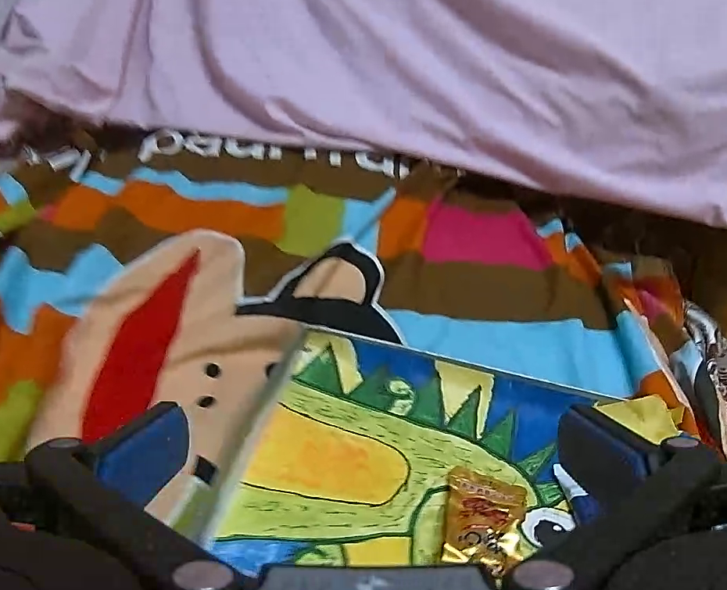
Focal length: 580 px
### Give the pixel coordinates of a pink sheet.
[449, 22]

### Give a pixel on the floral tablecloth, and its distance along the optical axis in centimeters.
not in this picture

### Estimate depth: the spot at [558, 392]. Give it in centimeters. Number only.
49.7

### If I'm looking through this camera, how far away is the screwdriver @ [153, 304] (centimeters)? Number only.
not in view

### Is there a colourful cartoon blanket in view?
yes

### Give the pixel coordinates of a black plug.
no black plug in this image

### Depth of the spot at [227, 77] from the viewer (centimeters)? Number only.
68.3

